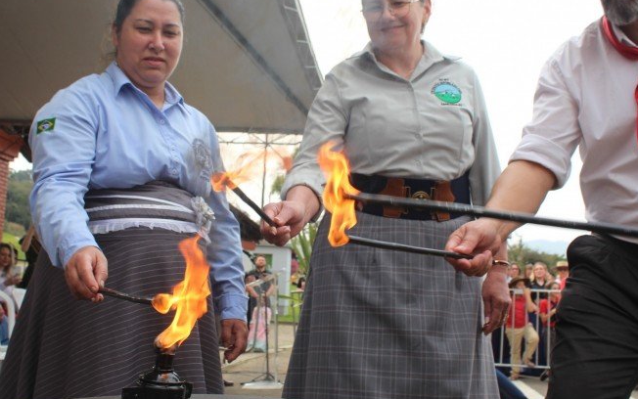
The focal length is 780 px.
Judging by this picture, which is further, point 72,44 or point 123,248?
point 72,44

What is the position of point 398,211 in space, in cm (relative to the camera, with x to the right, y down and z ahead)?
(29, 4, 281)

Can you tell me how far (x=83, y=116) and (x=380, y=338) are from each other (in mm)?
1248

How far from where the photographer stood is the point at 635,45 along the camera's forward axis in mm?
2555

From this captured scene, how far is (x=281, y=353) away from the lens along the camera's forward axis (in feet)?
49.1

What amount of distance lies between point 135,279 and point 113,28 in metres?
1.02

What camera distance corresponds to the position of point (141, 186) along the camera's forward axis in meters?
2.52

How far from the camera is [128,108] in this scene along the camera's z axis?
263cm

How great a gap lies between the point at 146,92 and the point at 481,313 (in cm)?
146

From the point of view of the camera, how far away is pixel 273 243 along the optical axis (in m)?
2.29

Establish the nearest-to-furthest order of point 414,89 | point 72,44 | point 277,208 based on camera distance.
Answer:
point 277,208 < point 414,89 < point 72,44

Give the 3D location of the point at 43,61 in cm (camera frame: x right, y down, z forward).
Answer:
(-289, -145, 807)

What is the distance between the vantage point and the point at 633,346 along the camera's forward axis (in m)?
2.31

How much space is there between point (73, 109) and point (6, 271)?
6.55m

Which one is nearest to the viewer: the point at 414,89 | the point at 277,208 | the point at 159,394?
the point at 159,394

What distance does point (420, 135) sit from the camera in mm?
2824

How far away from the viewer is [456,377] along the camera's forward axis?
8.80 ft

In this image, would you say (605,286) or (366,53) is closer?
(605,286)

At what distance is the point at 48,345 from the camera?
7.76ft

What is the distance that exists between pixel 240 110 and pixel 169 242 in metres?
6.35

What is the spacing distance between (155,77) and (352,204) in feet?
3.19

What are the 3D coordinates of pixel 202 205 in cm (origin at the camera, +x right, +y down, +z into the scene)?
(-40, 2, 267)

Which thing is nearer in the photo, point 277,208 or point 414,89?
point 277,208
